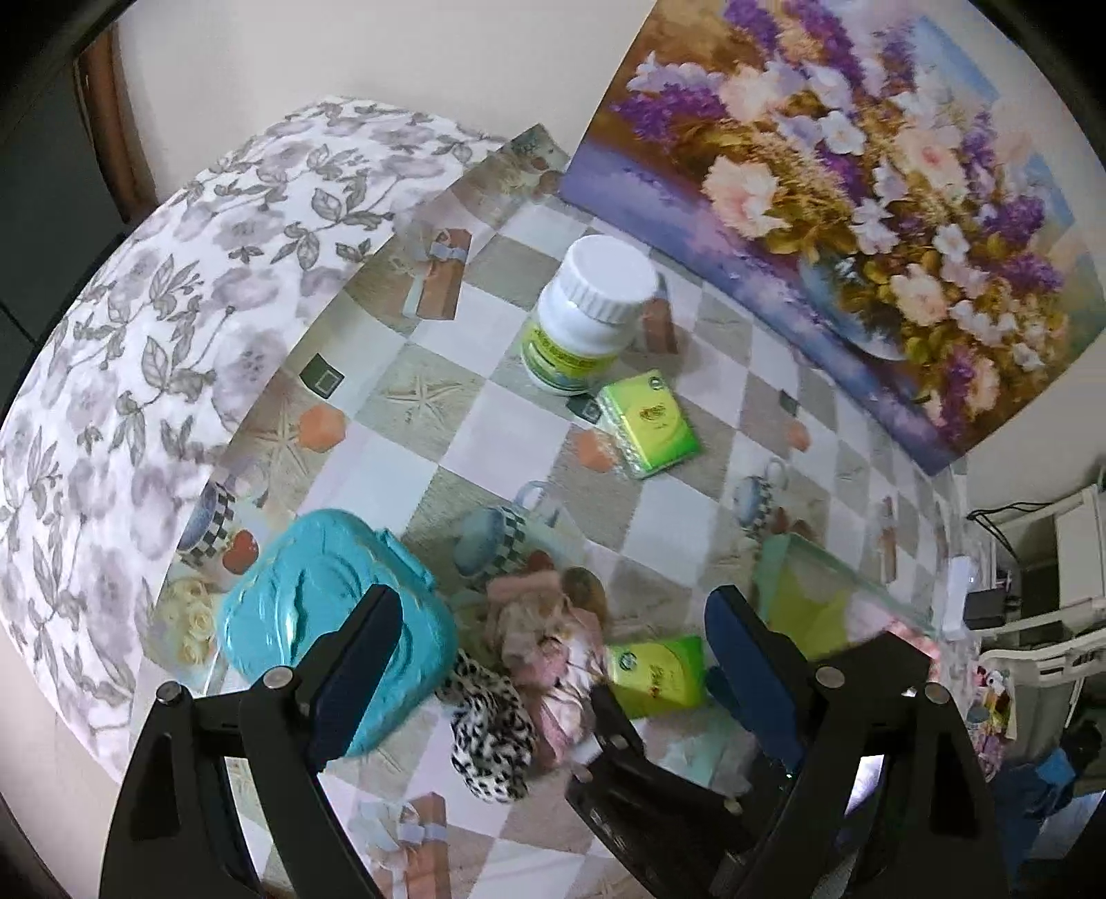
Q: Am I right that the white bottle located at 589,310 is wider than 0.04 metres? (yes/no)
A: Yes.
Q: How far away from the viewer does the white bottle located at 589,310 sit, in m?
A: About 0.200 metres.
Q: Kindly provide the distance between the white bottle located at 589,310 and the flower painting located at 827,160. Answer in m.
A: Straight line: 0.283 metres.
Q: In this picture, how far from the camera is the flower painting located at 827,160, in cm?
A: About 22.4 centimetres from the camera.
